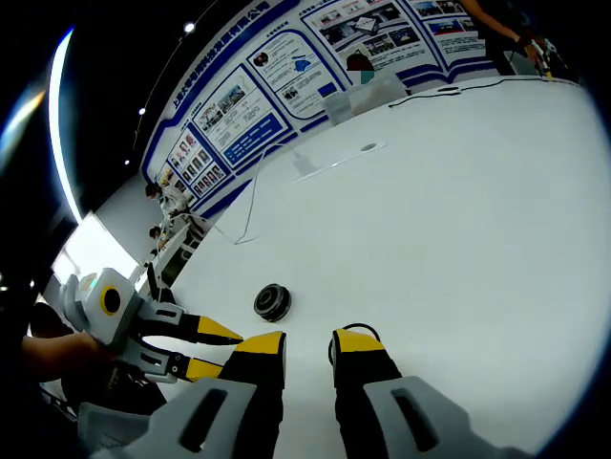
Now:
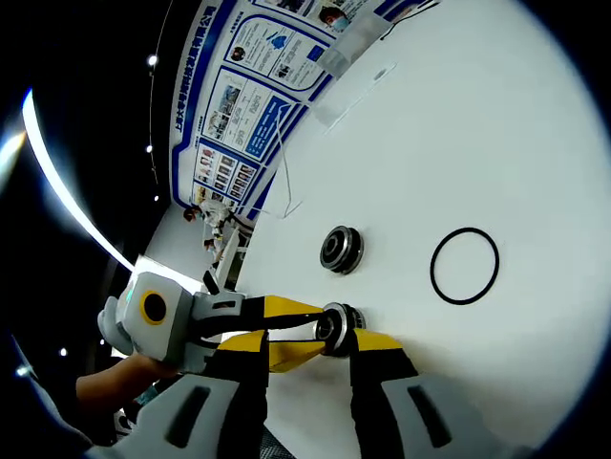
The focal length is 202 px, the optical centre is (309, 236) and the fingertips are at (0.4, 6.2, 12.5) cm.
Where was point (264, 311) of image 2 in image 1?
[198, 327]
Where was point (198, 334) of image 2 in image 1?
[137, 330]
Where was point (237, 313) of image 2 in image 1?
[176, 323]
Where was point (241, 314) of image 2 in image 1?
[178, 324]
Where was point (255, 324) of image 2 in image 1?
[188, 335]
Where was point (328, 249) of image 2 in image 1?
[262, 299]
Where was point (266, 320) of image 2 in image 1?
[198, 334]
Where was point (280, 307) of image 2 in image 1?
[211, 327]
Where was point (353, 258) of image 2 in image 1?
[280, 313]
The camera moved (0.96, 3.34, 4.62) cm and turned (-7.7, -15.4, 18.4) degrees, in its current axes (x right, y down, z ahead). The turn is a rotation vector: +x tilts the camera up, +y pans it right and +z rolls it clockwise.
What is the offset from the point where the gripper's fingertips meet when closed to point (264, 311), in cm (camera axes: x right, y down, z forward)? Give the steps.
Match in image 1: (198, 327)
Lens distortion: too large to triangulate
Depth: about 14.8 cm
Right of the camera: about -3.5 cm
Down from the camera: about 5.8 cm
From the fingertips = (right, down, depth) - fingertips = (-3.5, 5.8, 14.8) - (0.4, 6.2, 12.5) = (-3.9, -0.4, 2.3) cm
Between the fingers? no
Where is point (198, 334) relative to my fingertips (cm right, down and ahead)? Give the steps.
Match in image 1: (137, 330)
Lens distortion: too large to triangulate
Depth: about 15.1 cm
Right of the camera: about -10.3 cm
Down from the camera: about 9.0 cm
From the fingertips = (right, down, depth) - fingertips = (-10.3, 9.0, 15.1) - (0.4, 6.2, 12.5) = (-10.7, 2.8, 2.6) cm
Between the fingers? no
